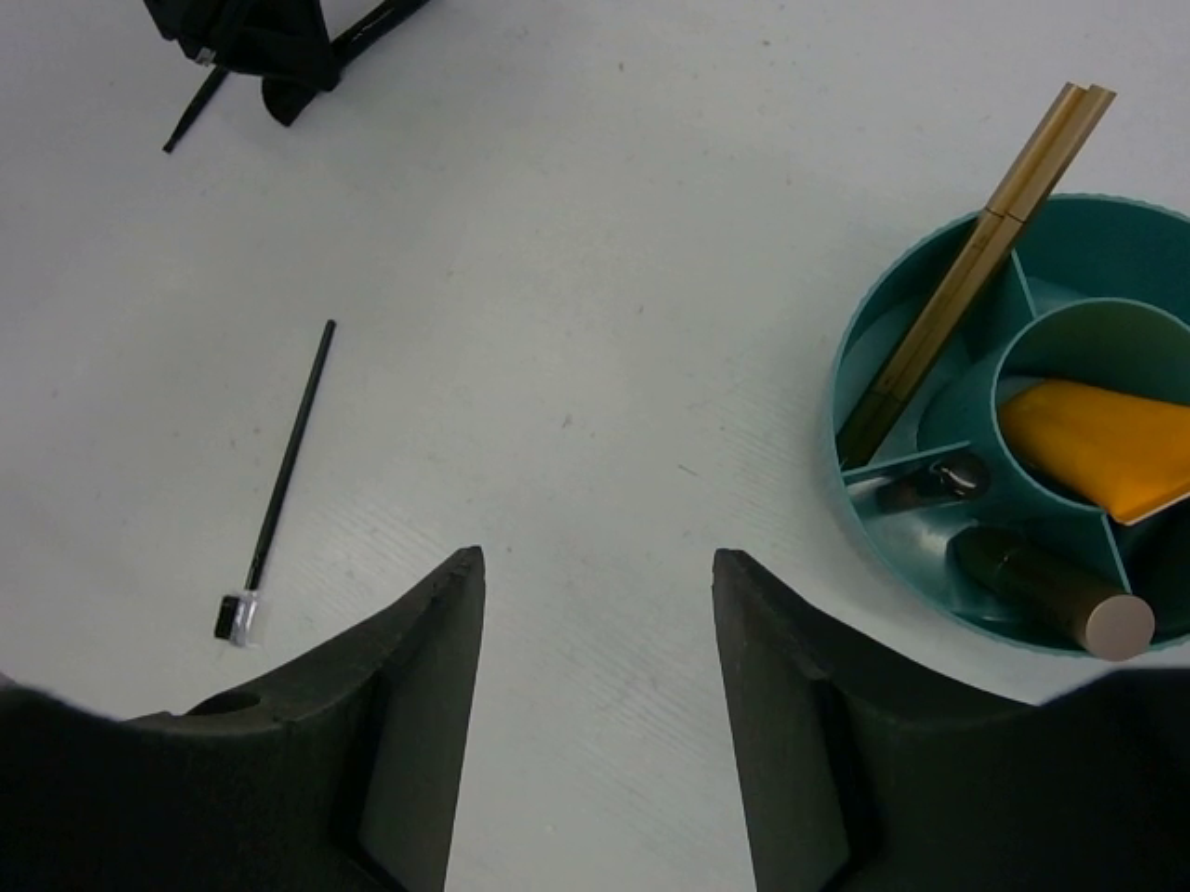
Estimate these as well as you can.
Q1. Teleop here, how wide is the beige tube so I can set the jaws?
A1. 19 millimeters

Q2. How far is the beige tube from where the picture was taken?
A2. 228 millimeters

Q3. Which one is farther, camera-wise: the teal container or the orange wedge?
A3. The teal container

